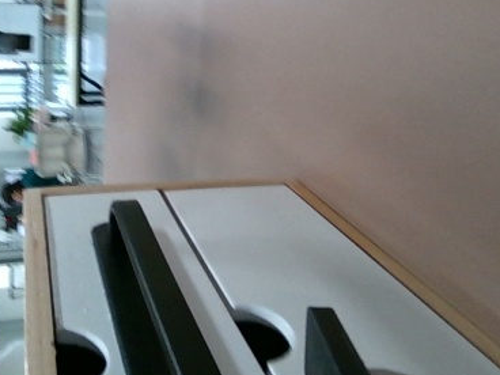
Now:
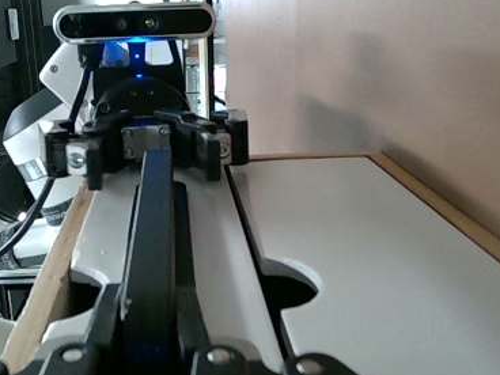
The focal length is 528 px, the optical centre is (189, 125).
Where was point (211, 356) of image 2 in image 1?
on the gripper
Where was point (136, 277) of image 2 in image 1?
[175, 364]
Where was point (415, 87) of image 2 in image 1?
[333, 129]
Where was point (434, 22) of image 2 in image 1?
[357, 77]
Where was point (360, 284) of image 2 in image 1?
hidden
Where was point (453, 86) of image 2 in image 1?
[372, 137]
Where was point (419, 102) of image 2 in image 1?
[336, 142]
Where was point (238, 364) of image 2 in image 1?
on the gripper
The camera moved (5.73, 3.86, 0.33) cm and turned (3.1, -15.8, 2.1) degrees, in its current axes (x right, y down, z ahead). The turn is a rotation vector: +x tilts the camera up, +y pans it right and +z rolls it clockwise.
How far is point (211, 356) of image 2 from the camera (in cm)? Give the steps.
In image 1: it moves with the camera, so can't triangulate
Depth by eye ≈ 11.7 cm
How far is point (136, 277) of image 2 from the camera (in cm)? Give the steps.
In image 1: (175, 364)
Lens distortion: small
Without the rotation = (175, 364) rotated by (-3.1, 15.8, -2.1) degrees = (335, 406)
Shift in x = 335 − 136 = 199 px
Pixels from centre = 335 − 189 = 146 px
Depth = (focal length × move right − pixels from centre × move ahead) ÷ shift = (528 × 5.73 − 146 × 0.33) ÷ 199 = (3025.44 − 48.18) ÷ 199 = 2977.26 ÷ 199 = 15.0 cm
